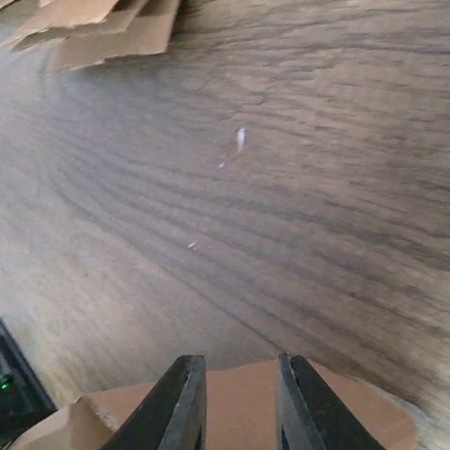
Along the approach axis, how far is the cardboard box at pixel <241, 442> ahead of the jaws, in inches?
~0.4 in.
